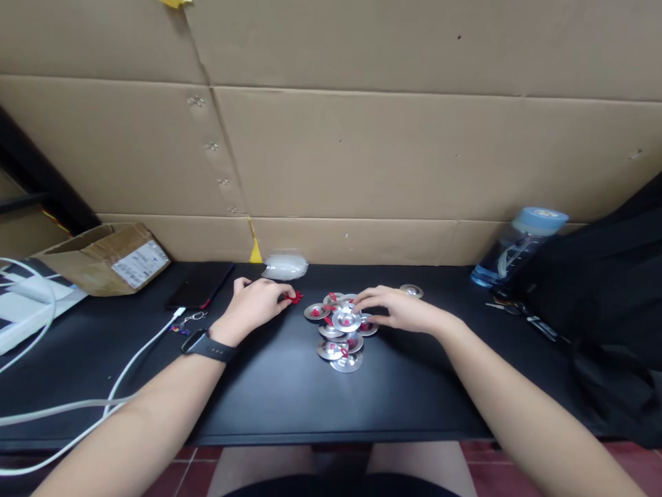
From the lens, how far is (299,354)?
0.357 m

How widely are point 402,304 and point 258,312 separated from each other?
0.225m

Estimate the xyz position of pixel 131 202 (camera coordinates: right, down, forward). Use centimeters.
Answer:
(-38.1, -11.6, 42.6)

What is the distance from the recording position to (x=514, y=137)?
0.349 meters

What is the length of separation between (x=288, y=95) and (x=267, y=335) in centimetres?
50.3

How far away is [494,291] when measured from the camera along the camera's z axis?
47.4 centimetres

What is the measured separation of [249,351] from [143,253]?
0.362 meters

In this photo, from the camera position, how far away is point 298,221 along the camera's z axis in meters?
0.486

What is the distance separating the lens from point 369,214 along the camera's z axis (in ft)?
1.541

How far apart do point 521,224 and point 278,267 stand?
524 mm

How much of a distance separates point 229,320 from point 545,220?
22.80 inches

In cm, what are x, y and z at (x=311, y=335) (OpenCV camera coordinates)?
(-3.4, 20.2, 38.5)

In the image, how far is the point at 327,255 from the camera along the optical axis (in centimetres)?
54.8

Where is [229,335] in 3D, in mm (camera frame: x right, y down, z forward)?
(-140, 159, 309)

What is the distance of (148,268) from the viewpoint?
49.4cm

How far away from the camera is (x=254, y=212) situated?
1.539 feet

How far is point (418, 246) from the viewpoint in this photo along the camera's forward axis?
525 mm

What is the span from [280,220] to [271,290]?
0.206 m
